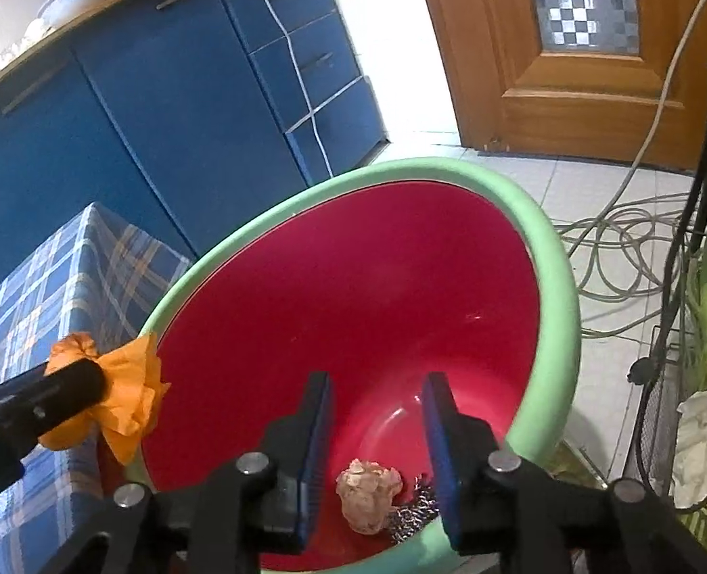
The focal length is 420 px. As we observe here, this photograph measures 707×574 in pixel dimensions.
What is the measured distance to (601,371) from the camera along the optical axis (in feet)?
2.09

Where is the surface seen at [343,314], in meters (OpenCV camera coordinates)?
(-0.008, 0.022, 0.337)

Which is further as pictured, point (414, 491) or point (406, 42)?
point (406, 42)

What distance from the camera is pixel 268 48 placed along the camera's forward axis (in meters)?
0.92

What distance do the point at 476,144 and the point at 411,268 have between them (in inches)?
39.68

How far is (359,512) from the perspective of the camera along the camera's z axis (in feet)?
1.08

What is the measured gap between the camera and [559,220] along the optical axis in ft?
2.96

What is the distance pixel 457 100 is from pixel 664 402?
3.064ft

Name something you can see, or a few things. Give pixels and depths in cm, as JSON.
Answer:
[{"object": "beige paper wad", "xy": [367, 495], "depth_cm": 33.8}, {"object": "steel scourer", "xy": [411, 514], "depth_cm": 31.4}]

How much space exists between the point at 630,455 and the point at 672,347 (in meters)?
0.20

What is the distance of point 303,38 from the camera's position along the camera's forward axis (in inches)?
39.25

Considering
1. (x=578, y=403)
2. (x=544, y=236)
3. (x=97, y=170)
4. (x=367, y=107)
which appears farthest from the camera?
(x=367, y=107)

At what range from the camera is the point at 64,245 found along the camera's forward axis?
354 millimetres

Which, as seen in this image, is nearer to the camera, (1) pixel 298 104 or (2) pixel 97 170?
(2) pixel 97 170

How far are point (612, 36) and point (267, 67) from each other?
2.831ft

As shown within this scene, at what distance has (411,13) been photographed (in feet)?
3.24

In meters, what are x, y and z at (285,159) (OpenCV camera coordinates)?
(-0.186, -0.342, 1.078)

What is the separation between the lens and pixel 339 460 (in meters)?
0.38
